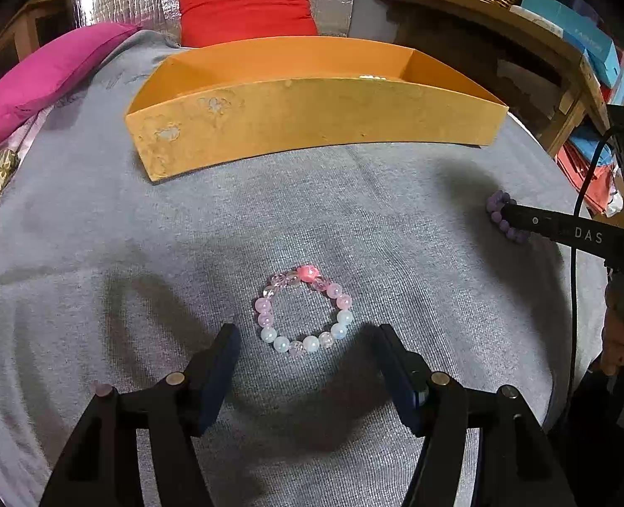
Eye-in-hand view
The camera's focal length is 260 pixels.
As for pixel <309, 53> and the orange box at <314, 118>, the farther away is pixel <309, 53>.
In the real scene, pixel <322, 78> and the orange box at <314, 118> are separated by 34 millimetres, point to point.
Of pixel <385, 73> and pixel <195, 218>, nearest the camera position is pixel <195, 218>.
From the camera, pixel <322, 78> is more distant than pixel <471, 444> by 52 millimetres.
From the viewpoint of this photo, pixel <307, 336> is 118 millimetres away.
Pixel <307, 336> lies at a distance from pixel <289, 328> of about 10 millimetres.
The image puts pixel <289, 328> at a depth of 120 millimetres.
